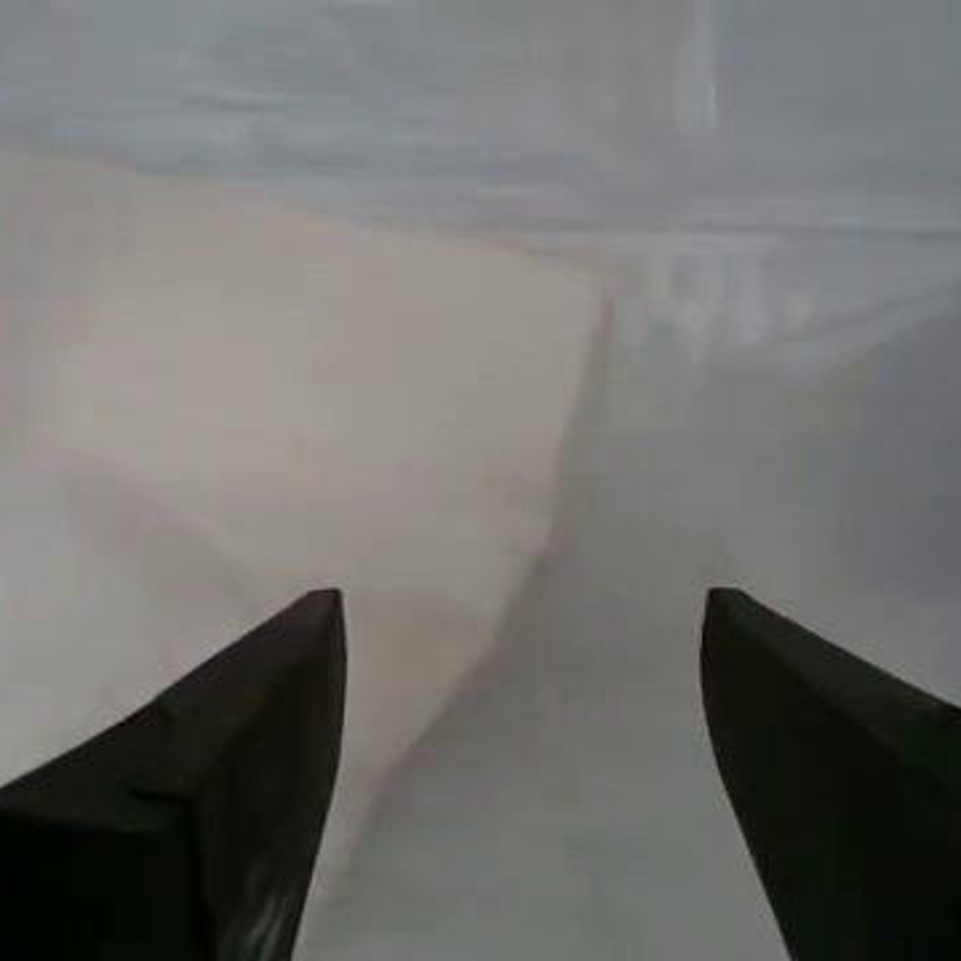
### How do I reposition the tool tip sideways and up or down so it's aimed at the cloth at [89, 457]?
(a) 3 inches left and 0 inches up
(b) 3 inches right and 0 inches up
(a)

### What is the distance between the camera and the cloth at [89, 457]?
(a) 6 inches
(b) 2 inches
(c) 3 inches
(a)

